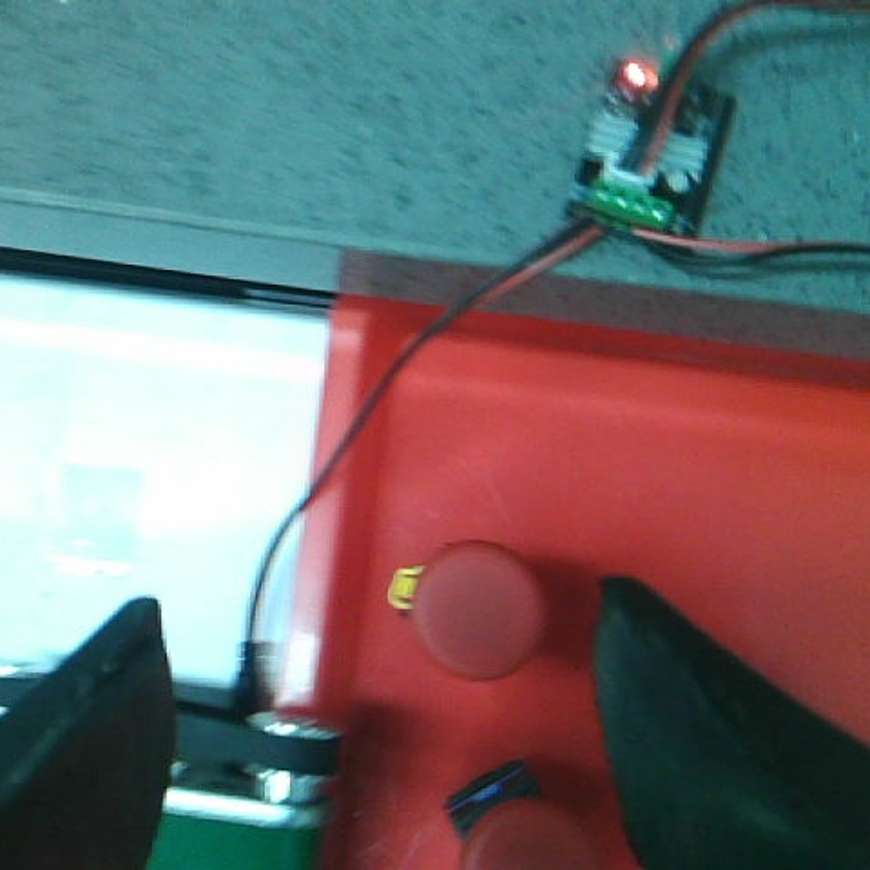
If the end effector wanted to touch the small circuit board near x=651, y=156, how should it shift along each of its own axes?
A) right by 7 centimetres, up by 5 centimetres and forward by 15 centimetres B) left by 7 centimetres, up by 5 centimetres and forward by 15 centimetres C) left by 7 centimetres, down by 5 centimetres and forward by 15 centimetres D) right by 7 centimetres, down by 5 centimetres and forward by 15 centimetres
A

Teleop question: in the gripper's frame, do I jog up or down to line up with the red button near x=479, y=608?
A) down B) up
A

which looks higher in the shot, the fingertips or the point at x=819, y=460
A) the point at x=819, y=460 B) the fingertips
A

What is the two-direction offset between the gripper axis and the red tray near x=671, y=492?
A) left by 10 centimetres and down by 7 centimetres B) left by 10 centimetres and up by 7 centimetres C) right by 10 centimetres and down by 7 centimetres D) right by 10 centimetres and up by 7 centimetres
C

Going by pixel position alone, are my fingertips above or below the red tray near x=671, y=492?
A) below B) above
A

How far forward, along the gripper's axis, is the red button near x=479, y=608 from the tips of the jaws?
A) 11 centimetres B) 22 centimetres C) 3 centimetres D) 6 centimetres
A

